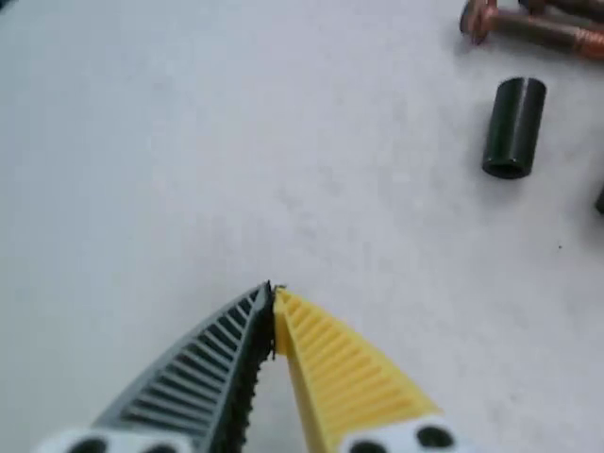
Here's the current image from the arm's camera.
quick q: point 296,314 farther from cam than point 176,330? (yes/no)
No
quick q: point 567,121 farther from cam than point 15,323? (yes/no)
No
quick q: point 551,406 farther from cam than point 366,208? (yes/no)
No
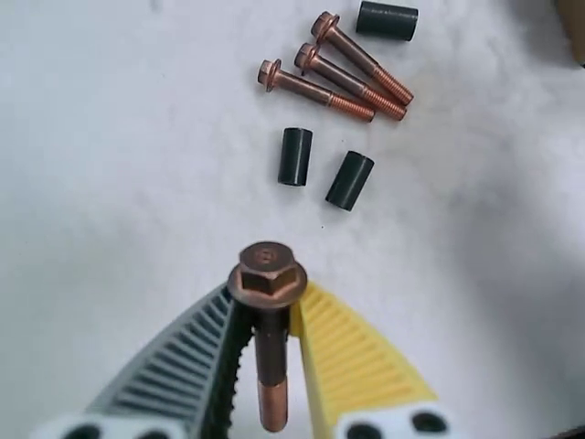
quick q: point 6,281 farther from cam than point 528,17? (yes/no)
Yes
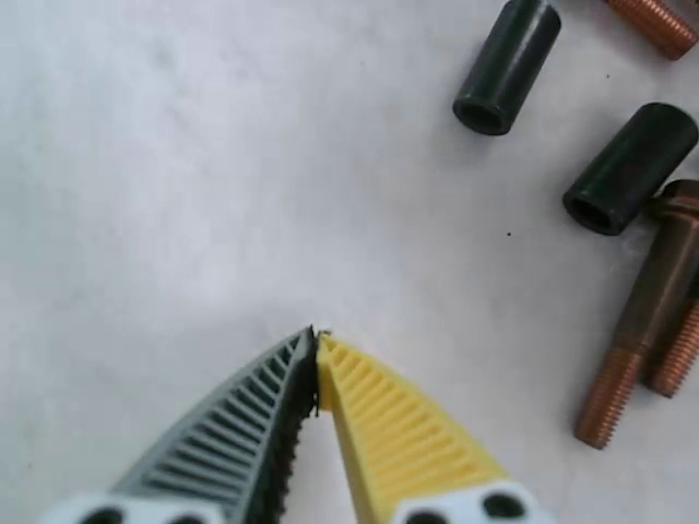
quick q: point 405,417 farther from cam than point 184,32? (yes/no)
No
